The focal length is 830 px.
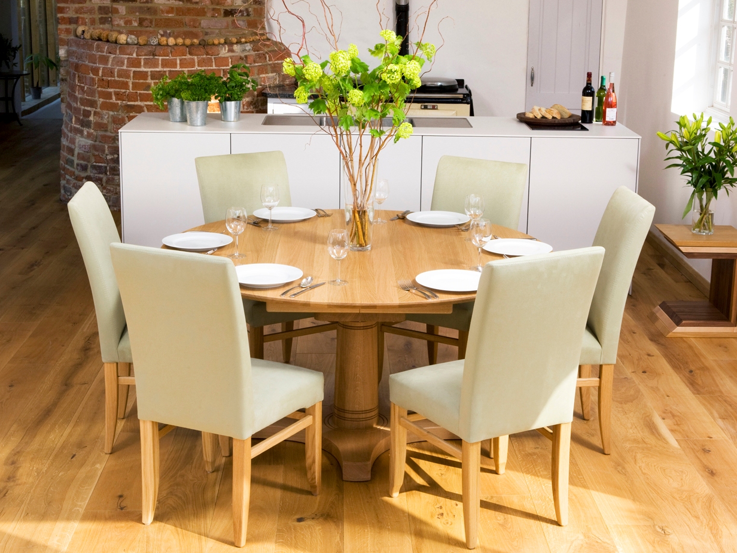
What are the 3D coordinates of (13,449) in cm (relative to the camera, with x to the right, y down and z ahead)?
(-123, 60, 289)

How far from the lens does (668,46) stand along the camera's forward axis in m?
5.40

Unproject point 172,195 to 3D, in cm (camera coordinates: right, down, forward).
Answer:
(-104, -43, 441)

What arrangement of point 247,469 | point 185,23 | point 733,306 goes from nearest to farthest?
1. point 247,469
2. point 733,306
3. point 185,23

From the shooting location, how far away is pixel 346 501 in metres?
2.64

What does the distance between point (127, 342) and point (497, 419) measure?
4.11 ft

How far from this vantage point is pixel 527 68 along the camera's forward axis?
22.2 ft

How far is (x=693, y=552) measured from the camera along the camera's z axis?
7.81 feet

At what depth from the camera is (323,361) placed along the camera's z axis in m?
3.70

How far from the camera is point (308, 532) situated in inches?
97.4

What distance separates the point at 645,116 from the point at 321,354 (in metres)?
3.39

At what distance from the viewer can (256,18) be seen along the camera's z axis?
20.6 ft

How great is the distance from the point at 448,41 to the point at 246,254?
4408 millimetres

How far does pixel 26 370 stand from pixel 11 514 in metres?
1.12

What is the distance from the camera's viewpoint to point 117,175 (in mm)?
6229

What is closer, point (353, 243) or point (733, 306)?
point (353, 243)

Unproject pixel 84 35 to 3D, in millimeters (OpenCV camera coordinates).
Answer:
(-2082, -1767, 6095)

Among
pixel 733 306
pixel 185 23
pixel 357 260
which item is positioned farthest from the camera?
pixel 185 23

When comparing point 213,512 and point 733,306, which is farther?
point 733,306

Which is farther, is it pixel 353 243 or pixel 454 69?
pixel 454 69

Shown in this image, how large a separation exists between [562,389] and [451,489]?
0.59 metres

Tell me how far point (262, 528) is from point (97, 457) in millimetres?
729

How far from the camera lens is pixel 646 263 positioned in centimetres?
515
